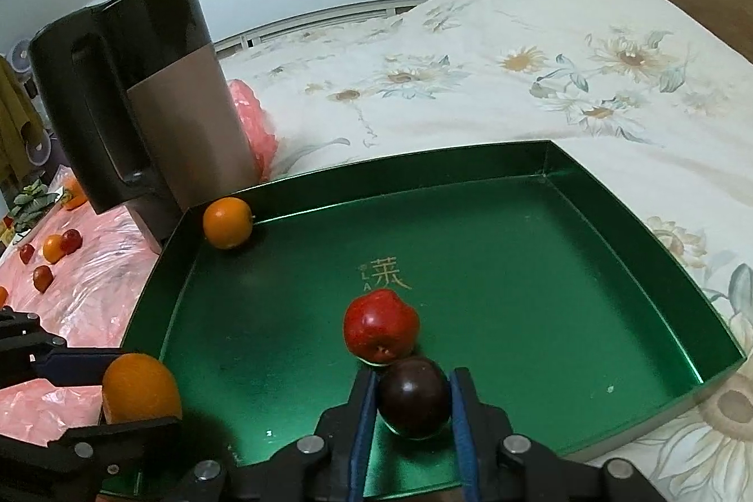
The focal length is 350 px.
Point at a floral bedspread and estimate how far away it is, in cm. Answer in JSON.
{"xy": [411, 76], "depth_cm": 46.1}
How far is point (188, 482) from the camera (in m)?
0.058
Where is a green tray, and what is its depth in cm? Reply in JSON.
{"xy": [533, 280], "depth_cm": 18.7}
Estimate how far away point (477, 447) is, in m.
0.080
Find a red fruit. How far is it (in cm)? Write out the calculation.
Pixel: (380, 323)
Endpoints: (345, 340), (417, 313)
Span in pixels = sqrt((417 - 345)^2 + (340 - 313)^2) = 77 px
True span: about 3.2 cm
Distance = focal length * true span / span in pixels = 350 * 3.2 / 77 = 14.5 cm
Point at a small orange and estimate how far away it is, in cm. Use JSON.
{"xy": [226, 219], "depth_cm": 21.2}
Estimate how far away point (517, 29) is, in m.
0.485
